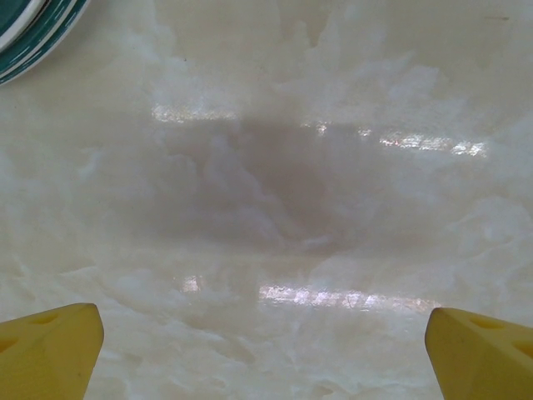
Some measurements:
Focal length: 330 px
how far sideways is the round plate located at <48, 29> from the tool tip
I need it in m.
Answer:
0.073 metres left
Moving forward 0.1 metres along where it's aimed, does the hand stay short of the round plate located at <48, 29>? (yes/no)
Answer:
no
Should the arm shift up or down, in the image from its camera, to be aimed at the round plate located at <48, 29>?
Answer:
up
